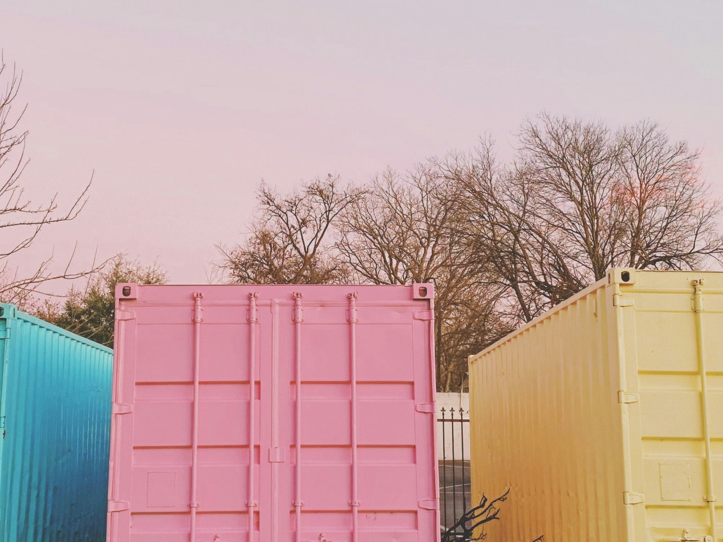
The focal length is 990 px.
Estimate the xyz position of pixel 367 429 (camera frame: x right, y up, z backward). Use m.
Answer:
(0.05, -1.35, -8.46)

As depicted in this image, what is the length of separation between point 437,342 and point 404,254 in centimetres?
377

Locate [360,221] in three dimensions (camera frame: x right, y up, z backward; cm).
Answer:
(-4, 205, -4097)

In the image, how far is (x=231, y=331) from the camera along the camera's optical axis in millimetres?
8578

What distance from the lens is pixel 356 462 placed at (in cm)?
840

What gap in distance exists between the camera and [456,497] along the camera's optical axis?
20171mm

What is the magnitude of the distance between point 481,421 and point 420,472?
5431mm

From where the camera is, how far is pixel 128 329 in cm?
846

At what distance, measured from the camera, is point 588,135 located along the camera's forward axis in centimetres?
3846

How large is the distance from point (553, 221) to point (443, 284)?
4.77m

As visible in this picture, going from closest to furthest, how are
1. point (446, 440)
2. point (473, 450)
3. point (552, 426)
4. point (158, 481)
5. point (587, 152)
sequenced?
point (158, 481), point (552, 426), point (473, 450), point (446, 440), point (587, 152)

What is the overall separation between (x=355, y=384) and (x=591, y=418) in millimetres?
2165

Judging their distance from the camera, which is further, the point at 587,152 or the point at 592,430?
the point at 587,152

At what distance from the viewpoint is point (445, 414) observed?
86.5 feet

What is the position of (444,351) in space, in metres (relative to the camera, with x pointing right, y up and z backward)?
(3.13, -3.05, -37.82)

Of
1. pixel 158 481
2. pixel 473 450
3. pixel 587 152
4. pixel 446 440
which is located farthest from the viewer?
pixel 587 152

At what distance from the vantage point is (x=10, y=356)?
8.77 metres

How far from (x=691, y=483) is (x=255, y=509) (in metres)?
3.57

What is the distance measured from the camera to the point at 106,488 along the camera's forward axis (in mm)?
13247

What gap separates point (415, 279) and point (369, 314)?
30.3m

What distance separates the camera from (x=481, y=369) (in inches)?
540

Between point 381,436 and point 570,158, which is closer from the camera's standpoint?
point 381,436

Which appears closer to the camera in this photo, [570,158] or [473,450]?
[473,450]
